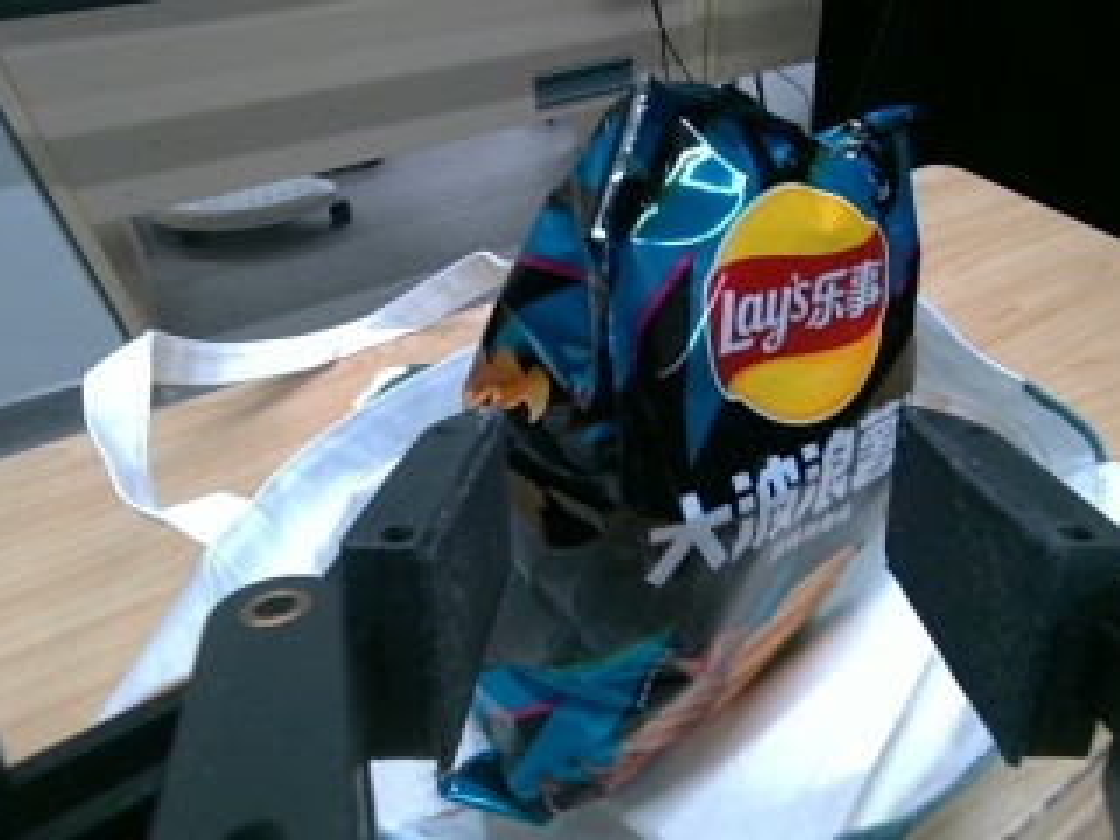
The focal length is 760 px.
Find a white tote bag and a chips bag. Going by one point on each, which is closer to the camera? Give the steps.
White tote bag: at (852, 743), depth ~ 21.0 cm
Chips bag: at (698, 358), depth ~ 16.6 cm
Depths: 16.6 < 21.0
Closer to the camera: chips bag
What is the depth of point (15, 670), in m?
0.303
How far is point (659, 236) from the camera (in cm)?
16.0
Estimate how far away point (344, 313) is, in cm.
158.5
